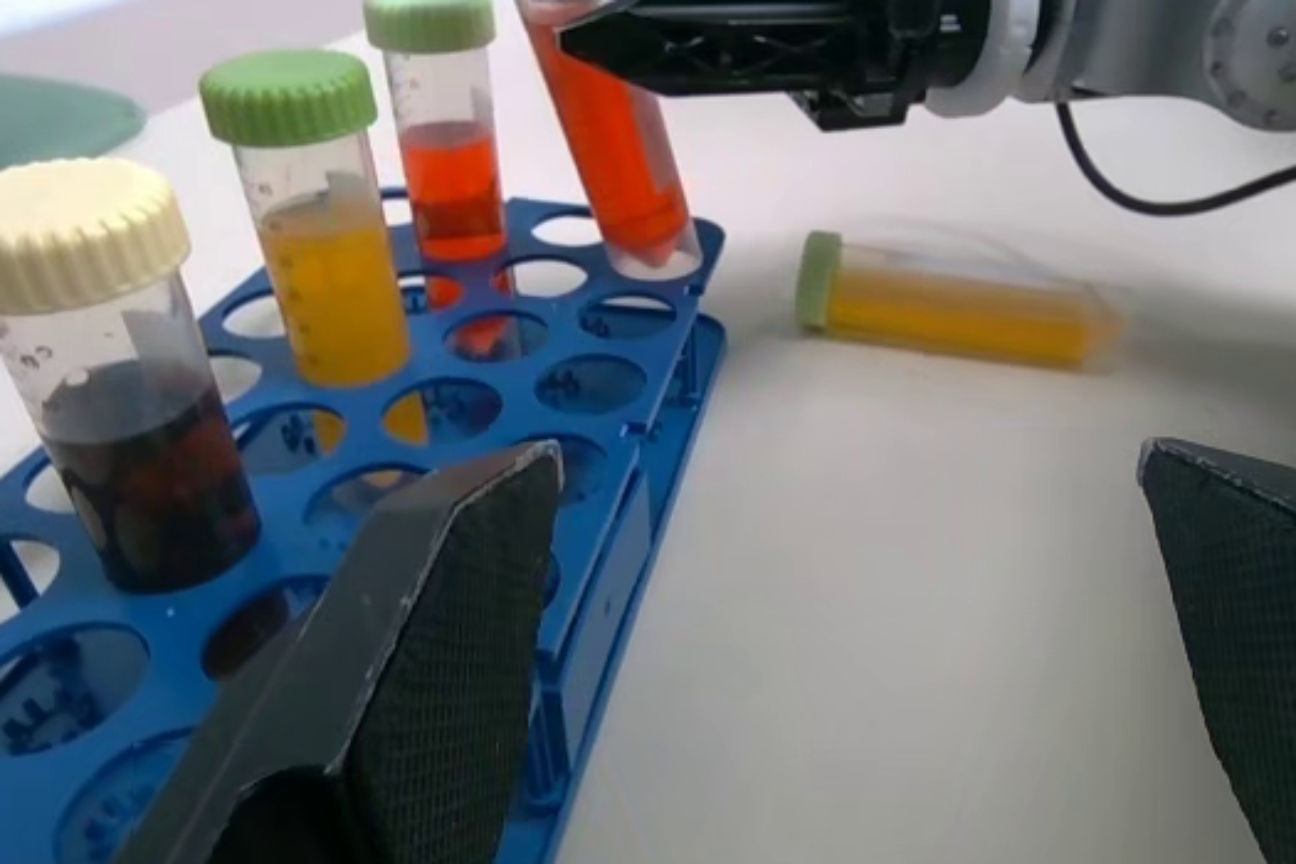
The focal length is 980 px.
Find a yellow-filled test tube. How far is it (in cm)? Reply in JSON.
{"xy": [867, 294], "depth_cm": 34.9}
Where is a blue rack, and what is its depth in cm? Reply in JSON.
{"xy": [87, 756], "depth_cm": 15.7}
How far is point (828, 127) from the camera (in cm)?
28.6
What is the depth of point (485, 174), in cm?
30.1
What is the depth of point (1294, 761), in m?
0.073
